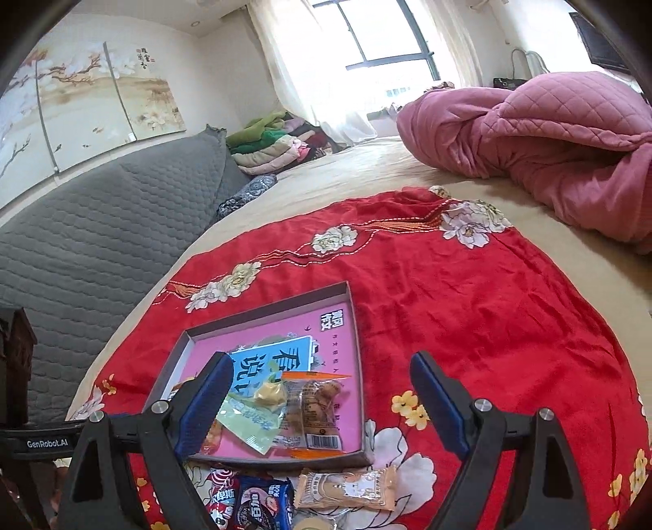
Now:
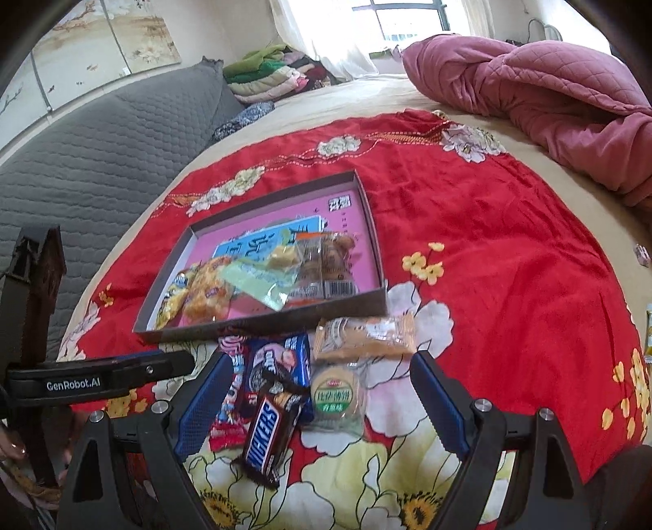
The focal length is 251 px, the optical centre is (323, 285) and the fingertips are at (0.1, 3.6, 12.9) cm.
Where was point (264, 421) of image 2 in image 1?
out of view
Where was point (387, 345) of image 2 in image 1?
[364, 503]
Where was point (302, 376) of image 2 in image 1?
[284, 521]
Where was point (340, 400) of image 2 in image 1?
out of view
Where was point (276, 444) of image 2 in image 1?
out of view
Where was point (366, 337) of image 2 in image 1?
[344, 495]
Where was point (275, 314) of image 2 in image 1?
[259, 462]
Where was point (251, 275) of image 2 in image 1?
[239, 412]
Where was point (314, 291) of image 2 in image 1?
[297, 441]
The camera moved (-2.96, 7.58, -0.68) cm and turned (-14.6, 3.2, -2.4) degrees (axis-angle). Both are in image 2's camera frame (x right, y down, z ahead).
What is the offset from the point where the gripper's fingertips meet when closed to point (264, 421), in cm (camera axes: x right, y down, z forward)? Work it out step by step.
In image 1: out of view, so can't triangulate
Estimated depth ≈ 14.4 cm
Right of the camera ≈ -3.9 cm
Down from the camera ≈ 8.9 cm
From the fingertips = (right, down, depth) − fingertips = (-3.9, 8.9, 14.4) − (0.1, 3.6, 12.9) = (-4.0, 5.3, 1.5) cm
Between the fingers? no
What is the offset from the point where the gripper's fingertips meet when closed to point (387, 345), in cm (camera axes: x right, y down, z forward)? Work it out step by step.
In image 1: (364, 503)
Lens distortion: too large to triangulate
Estimated depth ≈ 16.8 cm
Right of the camera ≈ 4.5 cm
Down from the camera ≈ 4.2 cm
From the fingertips = (right, down, depth) − fingertips = (4.5, 4.2, 16.8) − (0.1, 3.6, 12.9) = (4.4, 0.6, 3.9) cm
Between the fingers? no
